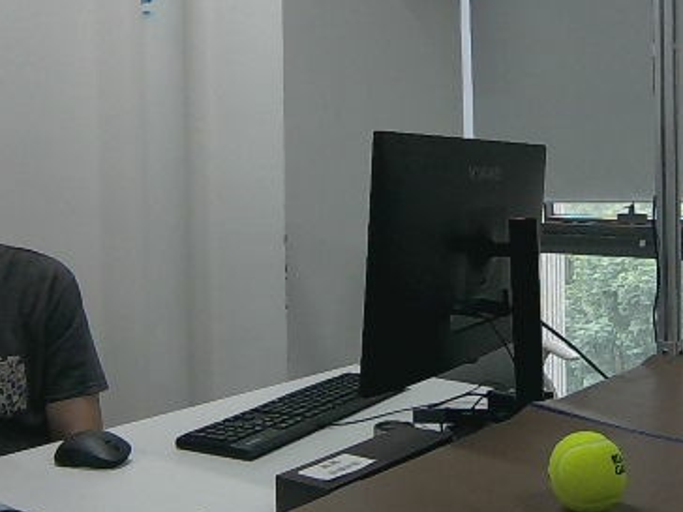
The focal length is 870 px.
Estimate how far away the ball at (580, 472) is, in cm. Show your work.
Actual span: about 6.5 cm
Edges: (548, 472), (625, 472)
Apparent span = 625 - 548 = 77 px
Depth = focal length * actual span / apparent span = 870 * 6.5 / 77 = 73.4 cm
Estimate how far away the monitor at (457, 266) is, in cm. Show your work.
Actual span: about 31.5 cm
Edges: (452, 368), (465, 140)
Apparent span = sqrt((465 - 452)^2 + (368 - 140)^2) = 228 px
Depth = focal length * actual span / apparent span = 870 * 31.5 / 228 = 120.2 cm
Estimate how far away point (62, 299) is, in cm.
135.9
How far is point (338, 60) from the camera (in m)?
2.542
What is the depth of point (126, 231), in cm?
254.8
